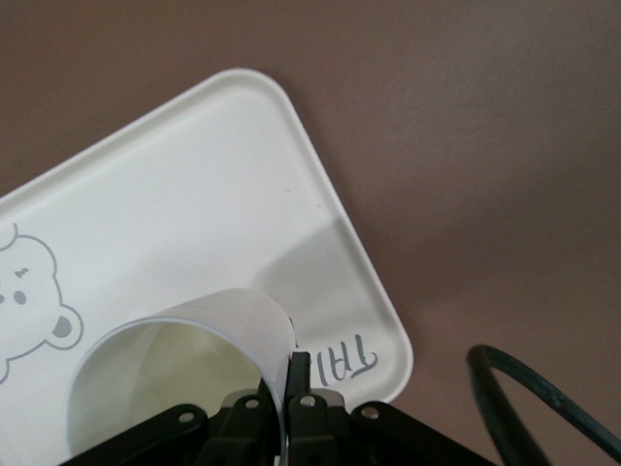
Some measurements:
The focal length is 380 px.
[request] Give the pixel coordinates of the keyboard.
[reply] I can't tell, because I don't see any keyboard.
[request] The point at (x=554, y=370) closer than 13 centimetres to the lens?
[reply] no
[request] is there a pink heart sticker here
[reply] no
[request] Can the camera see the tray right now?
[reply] yes
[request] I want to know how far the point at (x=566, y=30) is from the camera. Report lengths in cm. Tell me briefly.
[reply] Depth: 21.1 centimetres.
